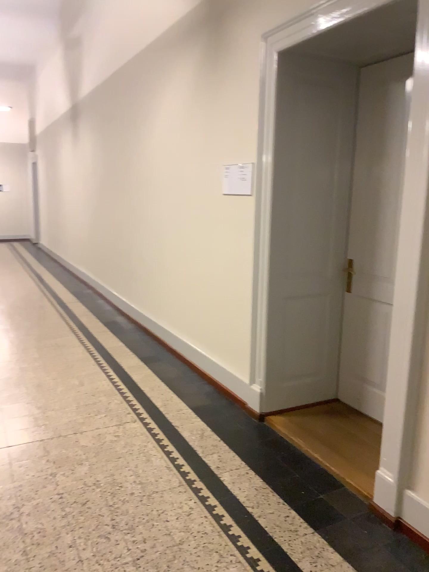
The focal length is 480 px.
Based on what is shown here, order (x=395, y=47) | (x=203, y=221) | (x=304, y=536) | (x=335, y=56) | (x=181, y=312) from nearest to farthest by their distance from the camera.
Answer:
(x=304, y=536)
(x=395, y=47)
(x=335, y=56)
(x=203, y=221)
(x=181, y=312)

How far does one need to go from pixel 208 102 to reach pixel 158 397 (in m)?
2.31

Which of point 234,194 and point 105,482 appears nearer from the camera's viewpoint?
point 105,482

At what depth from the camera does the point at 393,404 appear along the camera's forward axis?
7.11 ft

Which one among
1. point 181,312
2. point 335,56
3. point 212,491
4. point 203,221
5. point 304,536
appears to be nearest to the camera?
point 304,536

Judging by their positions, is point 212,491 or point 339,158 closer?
point 212,491

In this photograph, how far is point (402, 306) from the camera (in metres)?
2.08

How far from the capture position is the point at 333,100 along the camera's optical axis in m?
3.11

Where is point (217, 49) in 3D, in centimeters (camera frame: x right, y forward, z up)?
(2, 370, 180)

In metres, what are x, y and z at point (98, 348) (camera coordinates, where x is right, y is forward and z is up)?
(-1.13, 4.66, -0.68)

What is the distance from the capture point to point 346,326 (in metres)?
3.34

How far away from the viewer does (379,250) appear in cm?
297

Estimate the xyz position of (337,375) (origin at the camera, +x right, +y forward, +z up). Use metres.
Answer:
(0.90, 3.44, -0.69)

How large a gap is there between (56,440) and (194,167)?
233 centimetres

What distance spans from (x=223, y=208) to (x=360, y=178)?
99 centimetres

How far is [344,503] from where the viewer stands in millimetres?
2373

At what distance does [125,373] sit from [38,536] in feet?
6.46

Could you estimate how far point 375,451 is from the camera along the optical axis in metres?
2.80

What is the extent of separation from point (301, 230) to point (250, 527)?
71.5 inches

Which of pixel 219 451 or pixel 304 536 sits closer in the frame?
pixel 304 536

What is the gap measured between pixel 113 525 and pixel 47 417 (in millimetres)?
1247

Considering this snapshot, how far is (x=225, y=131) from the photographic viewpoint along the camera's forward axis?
3.45m

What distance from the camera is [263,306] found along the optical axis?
312 cm
